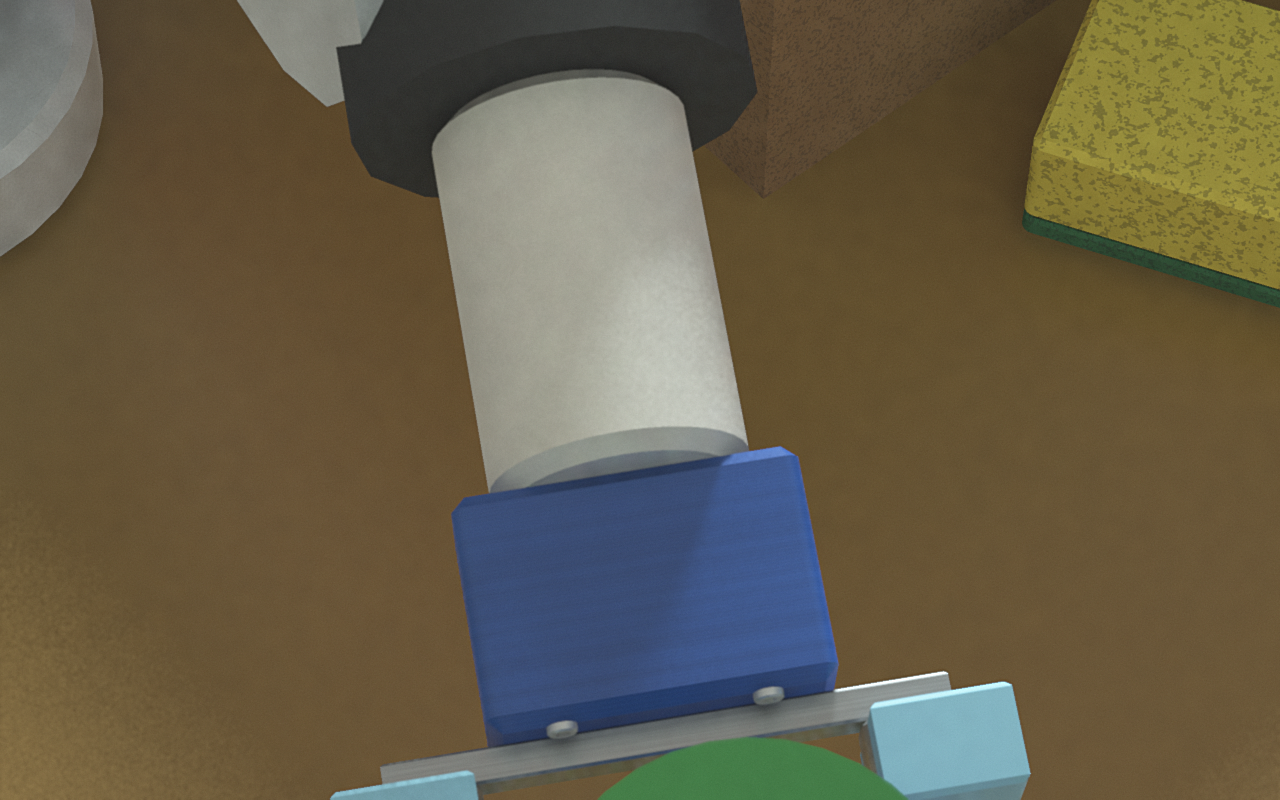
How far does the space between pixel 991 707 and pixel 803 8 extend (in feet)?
1.134

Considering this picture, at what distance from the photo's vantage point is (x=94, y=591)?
951 millimetres

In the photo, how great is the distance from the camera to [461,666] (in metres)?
0.941

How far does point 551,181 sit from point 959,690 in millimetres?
109

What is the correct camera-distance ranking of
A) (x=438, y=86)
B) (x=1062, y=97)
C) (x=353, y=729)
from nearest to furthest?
(x=438, y=86), (x=353, y=729), (x=1062, y=97)

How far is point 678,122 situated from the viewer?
0.697 metres

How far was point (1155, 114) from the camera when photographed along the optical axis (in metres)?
0.993

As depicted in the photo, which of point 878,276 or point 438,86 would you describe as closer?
point 438,86

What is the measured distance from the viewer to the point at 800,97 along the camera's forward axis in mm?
1000

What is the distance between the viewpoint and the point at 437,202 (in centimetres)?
101.9

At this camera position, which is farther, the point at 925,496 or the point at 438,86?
the point at 925,496

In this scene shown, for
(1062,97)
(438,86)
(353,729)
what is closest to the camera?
(438,86)

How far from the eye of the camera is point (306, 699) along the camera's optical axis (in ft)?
3.068

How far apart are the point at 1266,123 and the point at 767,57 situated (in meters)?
0.123

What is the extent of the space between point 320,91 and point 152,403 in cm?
26.6

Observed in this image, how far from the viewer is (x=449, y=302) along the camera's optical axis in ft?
3.285

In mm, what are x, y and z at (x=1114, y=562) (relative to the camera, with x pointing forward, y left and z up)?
(959, -112, -38)

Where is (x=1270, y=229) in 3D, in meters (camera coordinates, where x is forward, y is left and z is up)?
(0.980, -0.151, 0.041)

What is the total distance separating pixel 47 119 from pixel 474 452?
0.133m

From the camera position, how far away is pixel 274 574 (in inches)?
37.59

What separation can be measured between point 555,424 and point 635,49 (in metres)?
0.067

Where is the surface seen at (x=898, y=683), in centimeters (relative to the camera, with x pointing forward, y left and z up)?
(67.0, -4.2, -4.7)
